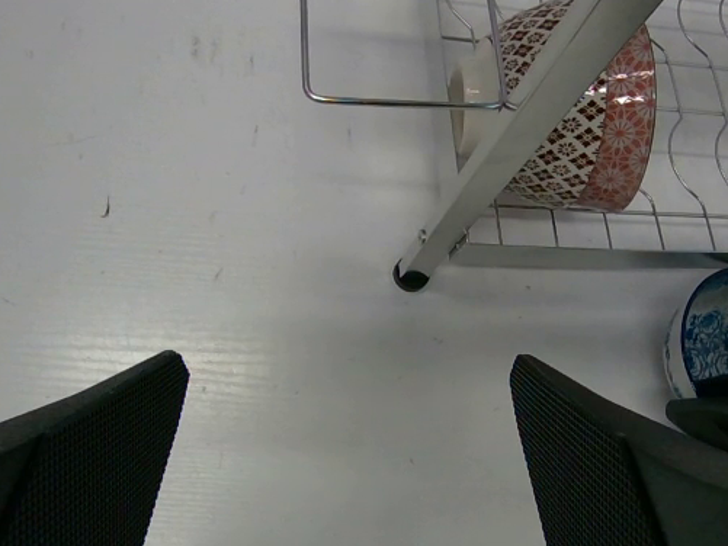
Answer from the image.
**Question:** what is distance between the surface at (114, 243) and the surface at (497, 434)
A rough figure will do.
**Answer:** roughly 26 centimeters

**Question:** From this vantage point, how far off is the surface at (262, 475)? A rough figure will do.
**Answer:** roughly 32 centimeters

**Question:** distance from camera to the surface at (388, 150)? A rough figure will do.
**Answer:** roughly 40 centimeters

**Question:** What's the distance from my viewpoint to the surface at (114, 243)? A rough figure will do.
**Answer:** roughly 35 centimeters

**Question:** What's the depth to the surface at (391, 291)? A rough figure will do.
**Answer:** roughly 37 centimeters

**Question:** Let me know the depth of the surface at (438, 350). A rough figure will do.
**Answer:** roughly 36 centimeters

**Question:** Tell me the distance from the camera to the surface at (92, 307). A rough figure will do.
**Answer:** roughly 33 centimeters

